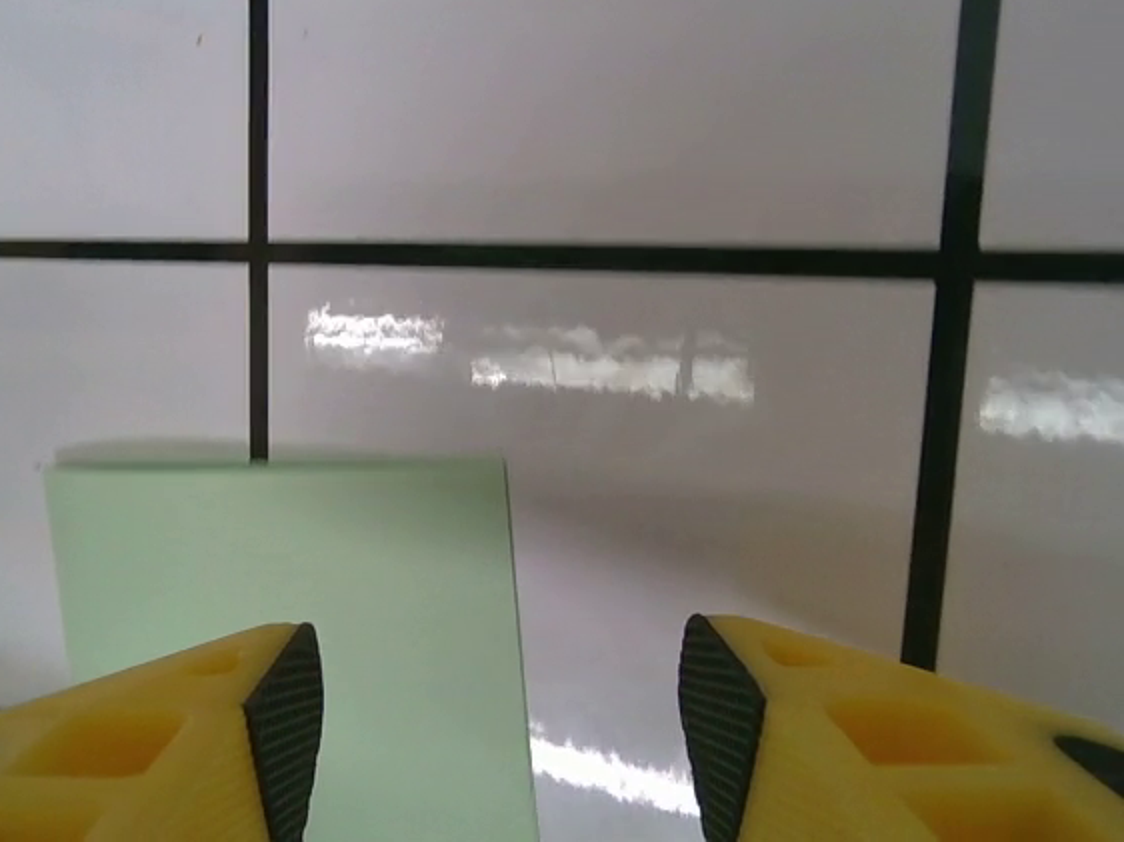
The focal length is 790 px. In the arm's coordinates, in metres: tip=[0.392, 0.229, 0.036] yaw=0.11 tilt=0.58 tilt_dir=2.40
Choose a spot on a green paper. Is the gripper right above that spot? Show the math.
Green paper: at (389, 553)
Where the gripper would land: (562, 602)
Offset right in the picture: about -0.029 m
Offset up in the picture: about 0.004 m
Picture right, in the arm's axes = (cos(yaw), sin(yaw)) = (cos(0.11), sin(0.11)) = (0.994, 0.110)
Picture up, in the arm's axes = (-sin(yaw), cos(yaw)) = (-0.110, 0.994)
Move = offset right * picture right + offset up * picture up = -0.029 * (0.994, 0.110) + 0.004 * (-0.110, 0.994) = (-0.029, 0.001) m
New position = tip + move = (0.392, 0.229) + (-0.029, 0.001) = (0.363, 0.230) m
Length of the move = sqrt((-0.029)^2 + 0.001^2) = 0.029 m
Lined up (within 0.02 m)? 0.029 >= 0.02, so no
